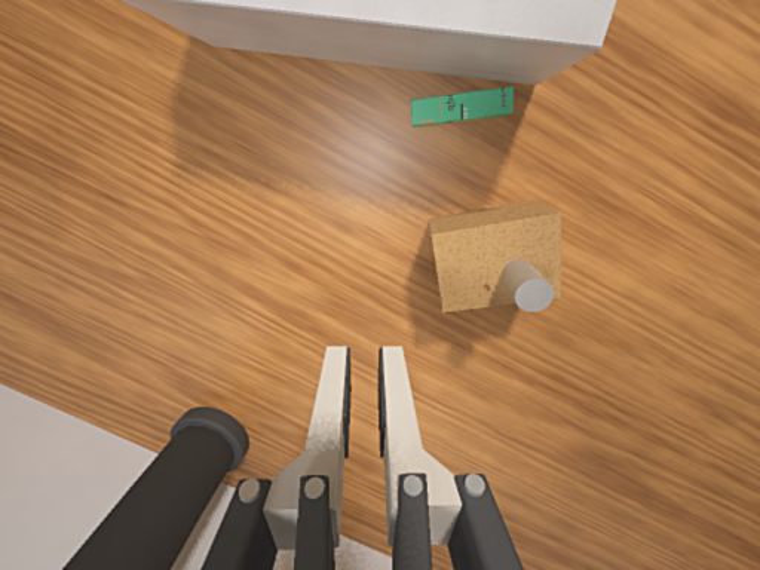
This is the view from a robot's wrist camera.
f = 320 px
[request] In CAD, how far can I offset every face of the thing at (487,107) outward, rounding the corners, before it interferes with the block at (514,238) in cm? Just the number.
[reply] 6.2
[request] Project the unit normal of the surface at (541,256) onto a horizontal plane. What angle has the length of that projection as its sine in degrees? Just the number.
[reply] 0
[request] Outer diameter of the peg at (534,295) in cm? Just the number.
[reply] 2.1
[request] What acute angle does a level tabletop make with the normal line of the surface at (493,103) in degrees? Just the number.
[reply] 90
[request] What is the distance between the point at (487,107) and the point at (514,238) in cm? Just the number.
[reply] 8.6
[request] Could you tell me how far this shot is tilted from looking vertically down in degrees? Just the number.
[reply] 24
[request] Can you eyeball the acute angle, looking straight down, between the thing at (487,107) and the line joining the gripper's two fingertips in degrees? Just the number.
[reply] 7
